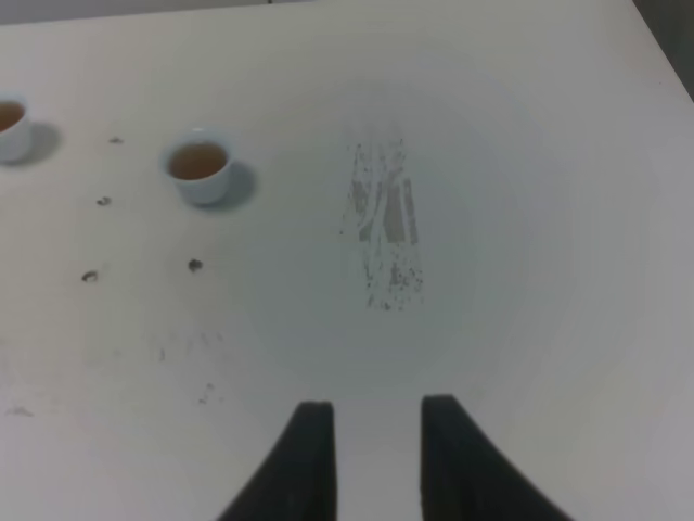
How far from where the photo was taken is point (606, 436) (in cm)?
37.1

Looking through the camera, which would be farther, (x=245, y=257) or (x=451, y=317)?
(x=245, y=257)

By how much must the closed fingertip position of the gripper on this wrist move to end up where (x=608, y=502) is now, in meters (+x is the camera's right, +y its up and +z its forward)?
(0.134, -0.094, 0.227)

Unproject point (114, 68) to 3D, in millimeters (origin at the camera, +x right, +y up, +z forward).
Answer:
(-220, 187, 629)

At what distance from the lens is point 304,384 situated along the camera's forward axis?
40.1cm

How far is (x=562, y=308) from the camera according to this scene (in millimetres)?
428

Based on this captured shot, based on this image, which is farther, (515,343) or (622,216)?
(622,216)

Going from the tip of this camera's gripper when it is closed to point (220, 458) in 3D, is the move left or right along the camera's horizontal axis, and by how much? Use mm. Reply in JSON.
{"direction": "left", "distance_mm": 75}

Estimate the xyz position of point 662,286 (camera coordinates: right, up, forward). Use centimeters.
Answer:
(20.9, -1.4, 43.6)

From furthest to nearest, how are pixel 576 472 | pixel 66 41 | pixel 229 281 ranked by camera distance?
pixel 66 41 > pixel 229 281 > pixel 576 472

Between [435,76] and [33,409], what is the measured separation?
0.422m

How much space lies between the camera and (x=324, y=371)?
1.334 ft

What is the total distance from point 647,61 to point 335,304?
38.0 centimetres

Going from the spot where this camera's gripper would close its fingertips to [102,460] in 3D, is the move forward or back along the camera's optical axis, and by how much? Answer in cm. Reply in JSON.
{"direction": "back", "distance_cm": 2.0}

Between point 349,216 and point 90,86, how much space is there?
29.9 centimetres

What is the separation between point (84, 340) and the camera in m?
0.431

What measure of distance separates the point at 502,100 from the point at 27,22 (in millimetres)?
502

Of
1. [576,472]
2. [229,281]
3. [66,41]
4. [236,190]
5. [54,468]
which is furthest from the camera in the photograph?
[66,41]

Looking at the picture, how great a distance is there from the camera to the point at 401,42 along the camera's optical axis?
2.071 feet

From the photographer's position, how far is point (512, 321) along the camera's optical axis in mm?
423

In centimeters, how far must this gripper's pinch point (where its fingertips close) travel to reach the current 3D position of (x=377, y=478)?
25.8

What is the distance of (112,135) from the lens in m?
0.565

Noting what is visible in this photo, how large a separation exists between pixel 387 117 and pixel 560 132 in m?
0.142

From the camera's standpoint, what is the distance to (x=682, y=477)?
0.310ft

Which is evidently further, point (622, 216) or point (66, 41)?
point (66, 41)

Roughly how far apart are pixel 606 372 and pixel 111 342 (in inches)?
12.29

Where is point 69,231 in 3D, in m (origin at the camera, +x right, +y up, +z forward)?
(-0.206, 0.025, 0.495)
